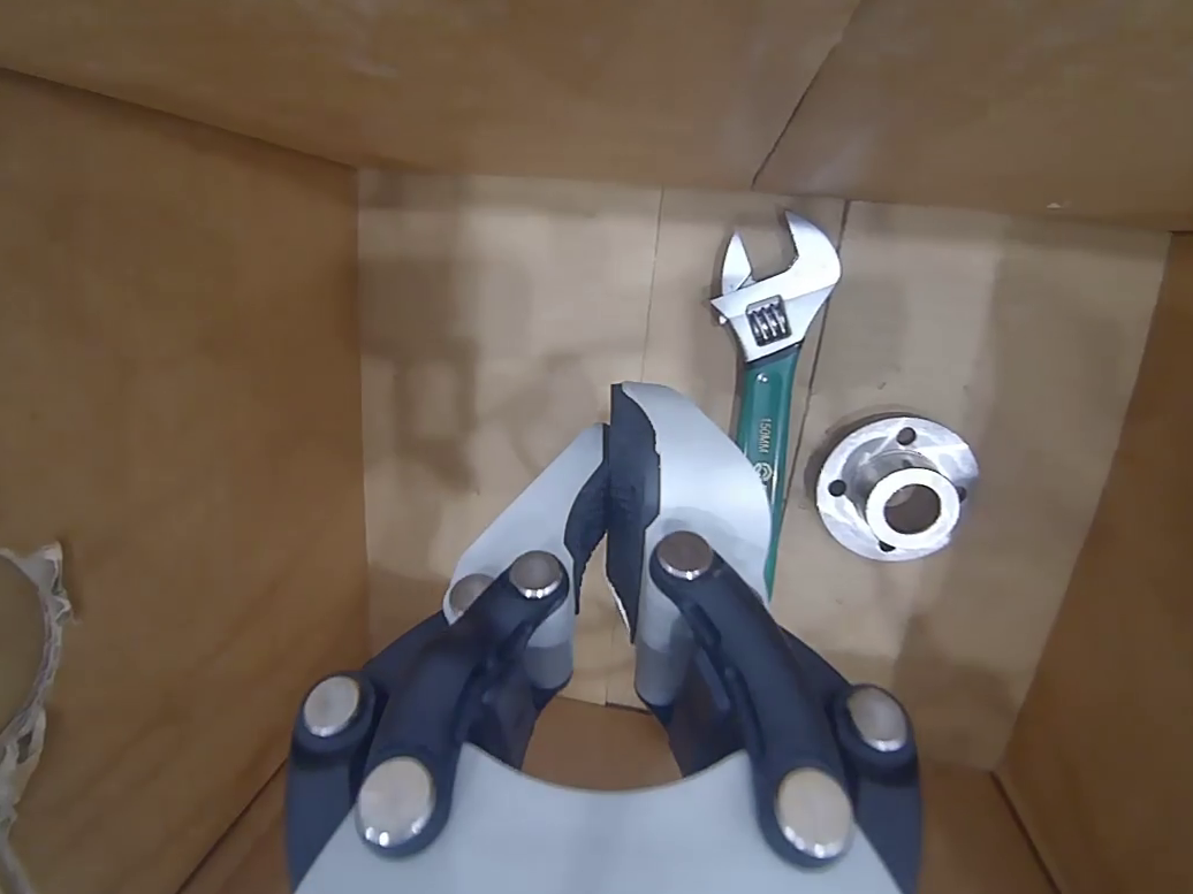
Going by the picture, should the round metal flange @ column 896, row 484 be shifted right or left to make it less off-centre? left
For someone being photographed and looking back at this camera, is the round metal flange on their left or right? left
